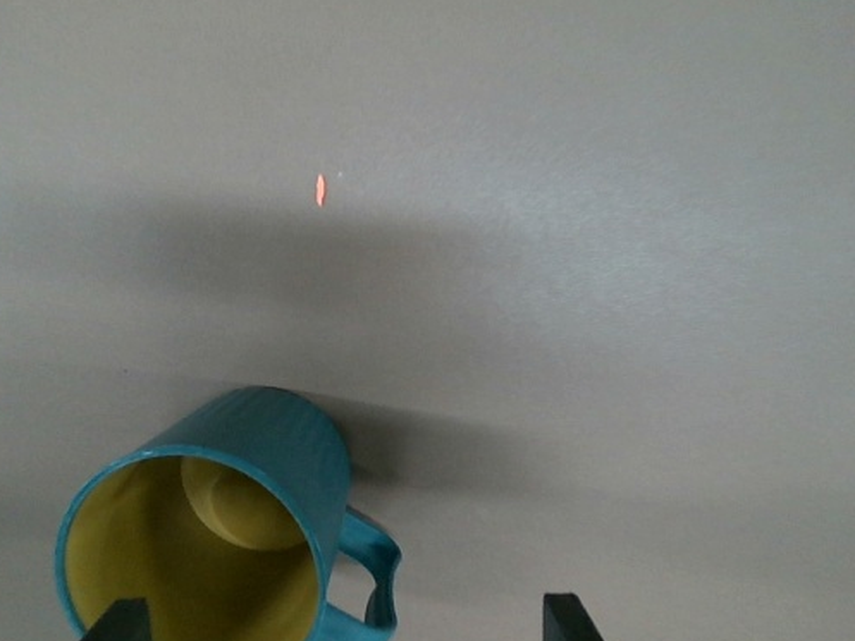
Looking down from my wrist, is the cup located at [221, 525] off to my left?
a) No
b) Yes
b
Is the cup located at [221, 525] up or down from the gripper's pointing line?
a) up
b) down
b
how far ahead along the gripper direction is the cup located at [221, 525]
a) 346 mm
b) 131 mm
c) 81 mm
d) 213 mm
b
